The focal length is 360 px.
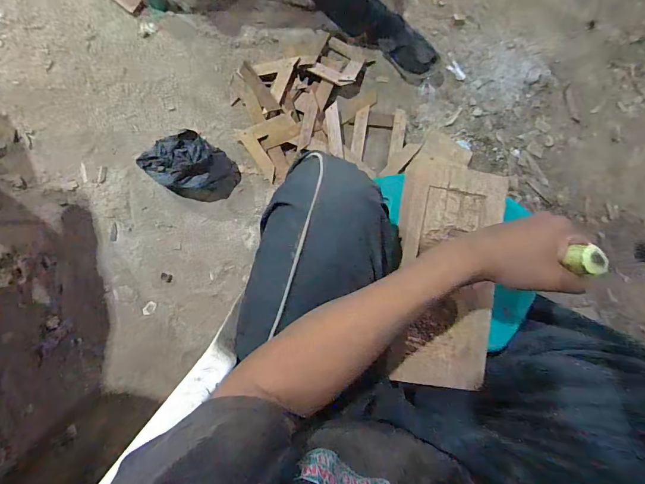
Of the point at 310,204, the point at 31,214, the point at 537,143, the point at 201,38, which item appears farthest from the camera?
the point at 537,143

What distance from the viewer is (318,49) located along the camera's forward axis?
1.002 m

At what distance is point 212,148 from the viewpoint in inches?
35.37

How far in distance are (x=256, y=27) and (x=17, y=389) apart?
1.136 metres

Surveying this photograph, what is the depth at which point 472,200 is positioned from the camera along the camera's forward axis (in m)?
0.496

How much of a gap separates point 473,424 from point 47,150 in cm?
111.9

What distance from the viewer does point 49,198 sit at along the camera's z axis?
3.003ft

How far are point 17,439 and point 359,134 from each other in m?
1.157

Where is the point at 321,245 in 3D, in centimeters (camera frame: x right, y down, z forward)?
(-0.1, 0.4, 36.3)

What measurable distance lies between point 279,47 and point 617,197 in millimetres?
1088

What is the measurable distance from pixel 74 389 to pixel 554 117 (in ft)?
5.265

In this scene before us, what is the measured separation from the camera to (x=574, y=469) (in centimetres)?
40.9

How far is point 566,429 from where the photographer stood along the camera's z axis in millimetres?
430

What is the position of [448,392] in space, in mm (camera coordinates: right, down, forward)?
(165, 197, 469)

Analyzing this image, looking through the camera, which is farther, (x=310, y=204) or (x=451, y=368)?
(x=451, y=368)

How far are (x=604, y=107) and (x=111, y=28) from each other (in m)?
1.538

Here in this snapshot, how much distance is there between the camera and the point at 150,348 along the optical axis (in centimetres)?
93.1

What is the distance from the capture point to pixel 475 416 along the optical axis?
458 mm

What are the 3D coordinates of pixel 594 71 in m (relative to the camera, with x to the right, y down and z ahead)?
(0.878, -0.551, 1.158)

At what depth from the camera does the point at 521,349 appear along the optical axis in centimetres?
56.5

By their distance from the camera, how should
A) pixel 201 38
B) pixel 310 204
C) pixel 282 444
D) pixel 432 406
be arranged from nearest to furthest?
pixel 282 444 < pixel 310 204 < pixel 432 406 < pixel 201 38

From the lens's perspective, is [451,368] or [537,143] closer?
[451,368]

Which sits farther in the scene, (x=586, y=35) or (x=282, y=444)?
(x=586, y=35)
